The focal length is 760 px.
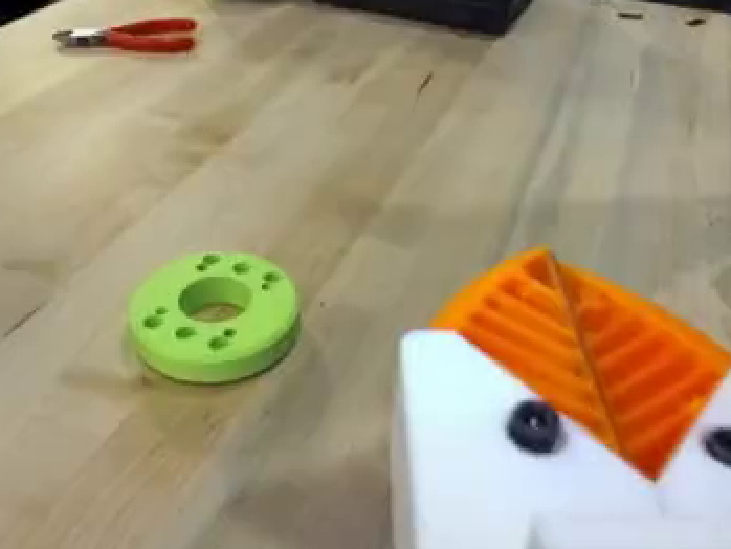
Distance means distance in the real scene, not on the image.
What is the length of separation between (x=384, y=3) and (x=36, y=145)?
40.6 centimetres

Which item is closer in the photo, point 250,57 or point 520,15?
point 250,57

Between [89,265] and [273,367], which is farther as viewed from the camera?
[89,265]

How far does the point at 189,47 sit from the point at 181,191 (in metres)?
0.26

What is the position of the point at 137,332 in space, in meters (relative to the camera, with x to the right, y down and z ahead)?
(-0.114, 0.029, 0.383)

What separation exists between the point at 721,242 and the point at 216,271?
32.7cm

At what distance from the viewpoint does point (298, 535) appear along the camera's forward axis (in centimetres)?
32.0

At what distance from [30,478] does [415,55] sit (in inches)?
20.96

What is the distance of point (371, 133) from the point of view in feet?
1.97

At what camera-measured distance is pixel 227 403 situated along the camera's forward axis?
375mm

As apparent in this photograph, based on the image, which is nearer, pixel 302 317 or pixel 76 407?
pixel 76 407

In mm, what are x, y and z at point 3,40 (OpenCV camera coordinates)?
(-347, -224, 720)

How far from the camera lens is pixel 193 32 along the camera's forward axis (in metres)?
0.75

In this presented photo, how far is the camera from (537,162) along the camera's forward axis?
57.5cm

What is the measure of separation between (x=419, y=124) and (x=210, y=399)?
323mm

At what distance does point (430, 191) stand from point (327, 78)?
201mm

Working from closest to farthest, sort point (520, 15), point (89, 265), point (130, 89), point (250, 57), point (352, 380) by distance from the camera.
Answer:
point (352, 380)
point (89, 265)
point (130, 89)
point (250, 57)
point (520, 15)

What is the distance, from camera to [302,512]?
1.080 ft

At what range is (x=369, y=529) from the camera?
1.064 feet

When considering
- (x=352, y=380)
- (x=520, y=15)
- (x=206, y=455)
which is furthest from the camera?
(x=520, y=15)

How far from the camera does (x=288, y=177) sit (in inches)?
21.42

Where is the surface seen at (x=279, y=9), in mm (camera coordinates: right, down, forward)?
(-94, -289, 819)

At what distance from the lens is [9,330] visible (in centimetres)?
40.8
